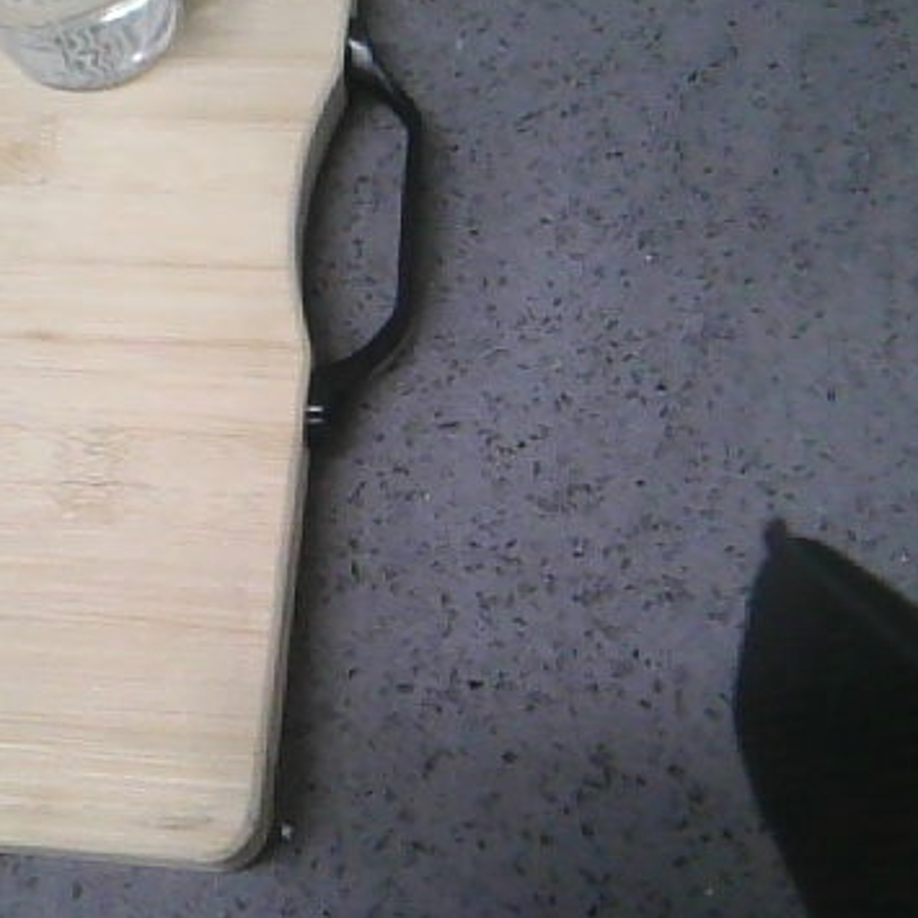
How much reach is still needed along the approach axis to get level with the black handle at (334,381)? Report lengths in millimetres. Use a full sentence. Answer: The remaining forward travel before the fingers are even with the black handle at (334,381) is 148 millimetres.
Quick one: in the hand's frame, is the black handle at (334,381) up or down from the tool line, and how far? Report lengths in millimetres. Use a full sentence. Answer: The TCP, moving up or down in gripper coordinates to center on the black handle at (334,381), needs to go 42 millimetres down.
